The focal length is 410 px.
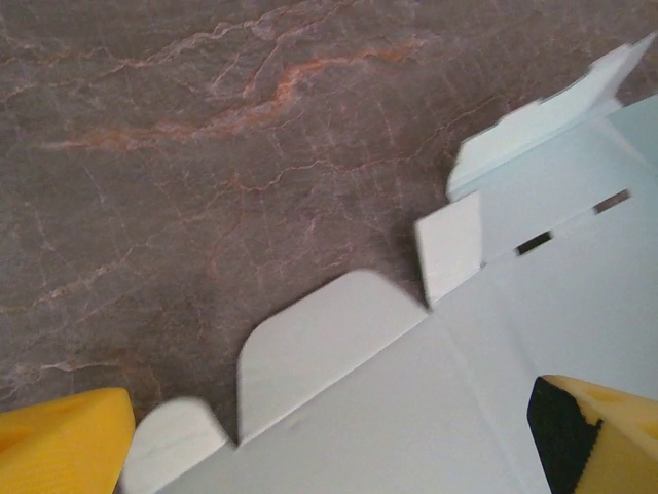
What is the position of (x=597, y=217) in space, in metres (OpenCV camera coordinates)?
(0.157, -0.017, 0.229)

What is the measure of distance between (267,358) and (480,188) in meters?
0.136

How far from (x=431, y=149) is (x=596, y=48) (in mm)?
153

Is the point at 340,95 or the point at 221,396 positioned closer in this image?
the point at 221,396

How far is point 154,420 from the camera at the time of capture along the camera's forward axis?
147mm

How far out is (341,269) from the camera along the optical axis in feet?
0.587

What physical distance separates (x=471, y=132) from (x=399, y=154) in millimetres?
48

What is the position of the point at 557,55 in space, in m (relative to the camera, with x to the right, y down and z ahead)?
(0.142, -0.117, 0.243)

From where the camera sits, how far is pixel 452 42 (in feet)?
0.711

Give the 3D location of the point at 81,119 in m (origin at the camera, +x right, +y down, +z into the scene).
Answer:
(-0.092, -0.048, 0.152)

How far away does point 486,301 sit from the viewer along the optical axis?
0.202 meters

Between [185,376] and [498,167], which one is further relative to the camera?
[498,167]

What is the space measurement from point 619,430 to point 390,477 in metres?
0.132

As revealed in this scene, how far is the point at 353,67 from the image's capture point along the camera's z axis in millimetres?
194

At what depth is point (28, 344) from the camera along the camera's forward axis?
0.137 m

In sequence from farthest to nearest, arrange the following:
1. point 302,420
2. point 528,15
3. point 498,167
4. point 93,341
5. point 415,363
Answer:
1. point 528,15
2. point 498,167
3. point 415,363
4. point 302,420
5. point 93,341

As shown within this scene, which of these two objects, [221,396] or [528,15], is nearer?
[221,396]

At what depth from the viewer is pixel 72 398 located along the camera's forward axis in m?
0.081

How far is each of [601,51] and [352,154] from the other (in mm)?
199

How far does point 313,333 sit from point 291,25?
140 mm

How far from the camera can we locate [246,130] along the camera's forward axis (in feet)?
0.566

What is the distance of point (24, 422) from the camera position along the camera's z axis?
70 mm

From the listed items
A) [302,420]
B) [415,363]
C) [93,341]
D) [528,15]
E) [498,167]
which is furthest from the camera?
[528,15]
